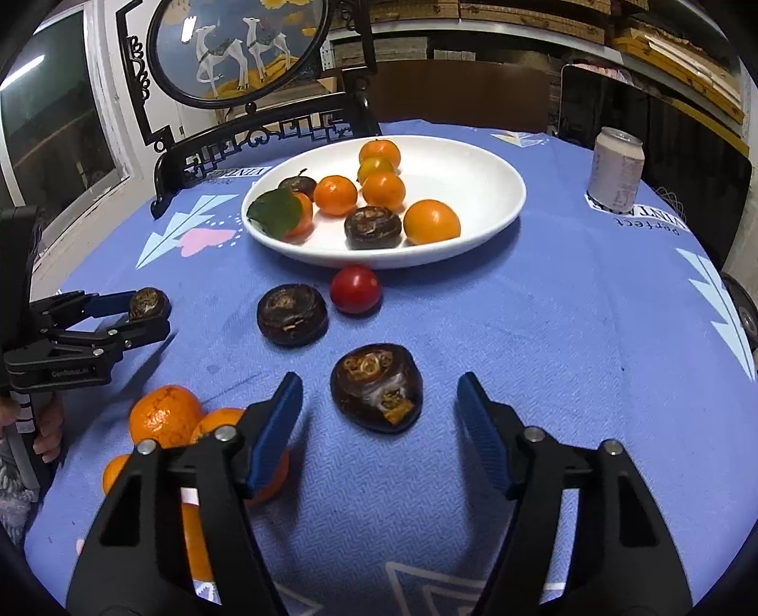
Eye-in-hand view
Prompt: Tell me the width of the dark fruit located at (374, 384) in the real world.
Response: approximately 4.1 centimeters

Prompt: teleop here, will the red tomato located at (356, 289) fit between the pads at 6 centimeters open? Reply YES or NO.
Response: YES

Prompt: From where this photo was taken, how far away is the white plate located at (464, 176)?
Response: approximately 28.1 centimeters

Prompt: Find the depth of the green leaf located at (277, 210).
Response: approximately 19.2 centimeters

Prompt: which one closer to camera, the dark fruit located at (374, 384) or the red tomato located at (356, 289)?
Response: the dark fruit

